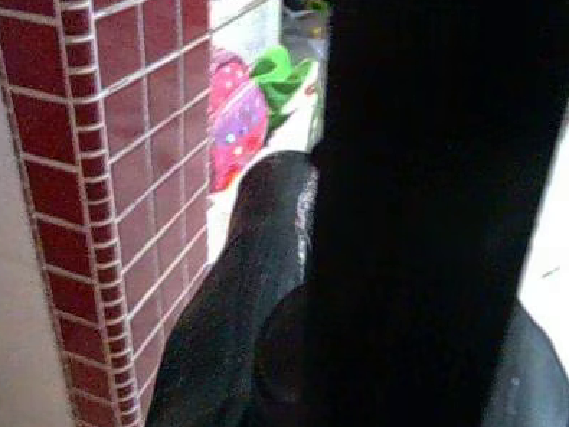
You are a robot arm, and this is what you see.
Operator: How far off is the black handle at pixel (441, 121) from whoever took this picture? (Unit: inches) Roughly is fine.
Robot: approximately 2 inches
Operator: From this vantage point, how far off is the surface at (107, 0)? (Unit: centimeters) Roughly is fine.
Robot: approximately 35 centimeters
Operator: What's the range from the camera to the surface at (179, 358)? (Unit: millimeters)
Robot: approximately 69 millimeters
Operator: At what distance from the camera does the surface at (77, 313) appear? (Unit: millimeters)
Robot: approximately 477 millimeters
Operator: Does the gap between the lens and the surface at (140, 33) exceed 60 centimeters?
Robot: no
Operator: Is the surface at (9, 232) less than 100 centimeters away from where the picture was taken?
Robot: yes
